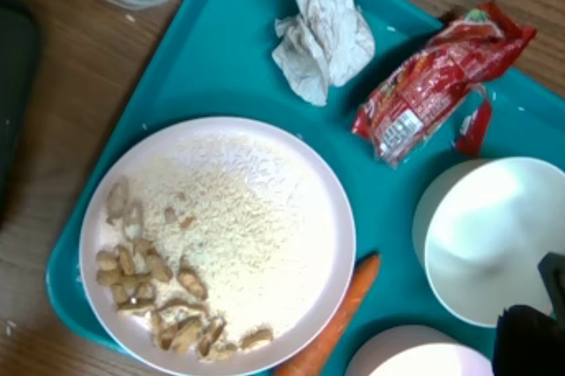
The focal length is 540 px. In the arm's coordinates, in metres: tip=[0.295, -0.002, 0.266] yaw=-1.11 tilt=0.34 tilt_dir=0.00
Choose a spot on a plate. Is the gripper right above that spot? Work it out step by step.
Plate: at (252, 142)
Going straight down, the gripper lands at: (180, 127)
Gap right in the picture ≈ 0.049 m
Gap up in the picture ≈ -0.012 m
Picture right, in the arm's axes = (cos(yaw), sin(yaw)) = (cos(-1.11), sin(-1.11)) = (0.445, -0.896)
Picture up, in the arm's axes = (-sin(yaw), cos(yaw)) = (0.896, 0.445)
Move = gap right * picture right + gap up * picture up = 0.049 * (0.445, -0.896) + (-0.012) * (0.896, 0.445) = (0.011, -0.049) m
New position = tip + move = (0.295, -0.002) + (0.011, -0.049) = (0.306, -0.051) m
Length of the move = sqrt(0.011^2 + (-0.049)^2) = 0.050 m
Lined up (within 0.02 m)? 0.050 >= 0.02, so no
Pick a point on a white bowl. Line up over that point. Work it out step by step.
White bowl: at (501, 215)
Going straight down, the gripper lands at: (180, 127)
Gap right in the picture ≈ 0.230 m
Gap up in the picture ≈ -0.066 m
Picture right, in the arm's axes = (cos(yaw), sin(yaw)) = (cos(-1.11), sin(-1.11)) = (0.445, -0.896)
Picture up, in the arm's axes = (-sin(yaw), cos(yaw)) = (0.896, 0.445)
Move = gap right * picture right + gap up * picture up = 0.230 * (0.445, -0.896) + (-0.066) * (0.896, 0.445) = (0.043, -0.235) m
New position = tip + move = (0.295, -0.002) + (0.043, -0.235) = (0.338, -0.237) m
Length of the move = sqrt(0.043^2 + (-0.235)^2) = 0.239 m
Lined up before moving (within 0.02 m)? 0.239 >= 0.02, so no
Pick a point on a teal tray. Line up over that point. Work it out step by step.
Teal tray: at (213, 75)
Going straight down, the gripper lands at: (180, 127)
Gap right in the picture ≈ 0.023 m
Gap up in the picture ≈ 0.033 m
Picture right, in the arm's axes = (cos(yaw), sin(yaw)) = (cos(-1.11), sin(-1.11)) = (0.445, -0.896)
Picture up, in the arm's axes = (-sin(yaw), cos(yaw)) = (0.896, 0.445)
Move = gap right * picture right + gap up * picture up = 0.023 * (0.445, -0.896) + 0.033 * (0.896, 0.445) = (0.040, -0.006) m
New position = tip + move = (0.295, -0.002) + (0.040, -0.006) = (0.335, -0.008) m
Length of the move = sqrt(0.040^2 + (-0.006)^2) = 0.040 m
Lined up before moving (within 0.02 m)? 0.040 >= 0.02, so no
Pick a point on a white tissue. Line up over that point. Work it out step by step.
White tissue: at (326, 50)
Going straight down, the gripper lands at: (180, 127)
Gap right in the picture ≈ 0.089 m
Gap up in the picture ≈ 0.049 m
Picture right, in the arm's axes = (cos(yaw), sin(yaw)) = (cos(-1.11), sin(-1.11)) = (0.445, -0.896)
Picture up, in the arm's axes = (-sin(yaw), cos(yaw)) = (0.896, 0.445)
Move = gap right * picture right + gap up * picture up = 0.089 * (0.445, -0.896) + 0.049 * (0.896, 0.445) = (0.084, -0.058) m
New position = tip + move = (0.295, -0.002) + (0.084, -0.058) = (0.379, -0.060) m
Length of the move = sqrt(0.084^2 + (-0.058)^2) = 0.102 m
Lined up before moving (within 0.02 m)? 0.102 >= 0.02, so no
